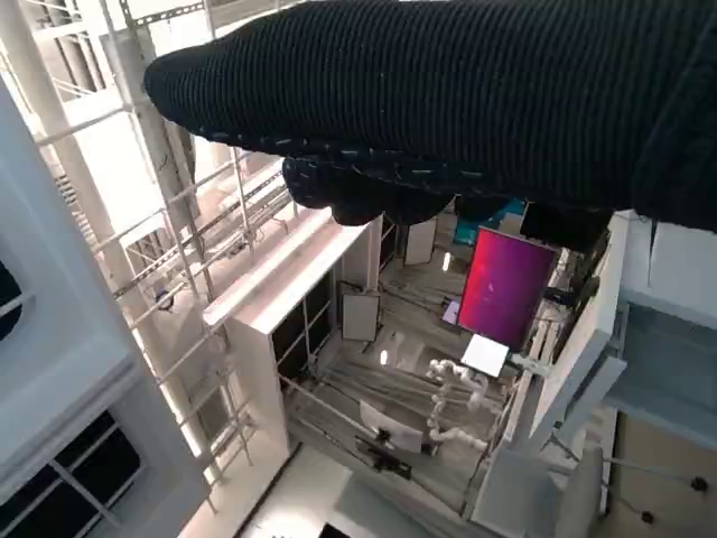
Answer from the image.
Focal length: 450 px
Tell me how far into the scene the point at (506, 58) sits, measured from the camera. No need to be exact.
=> 2 inches
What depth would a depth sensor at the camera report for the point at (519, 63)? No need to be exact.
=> 2 inches
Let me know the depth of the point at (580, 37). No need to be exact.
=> 2 inches
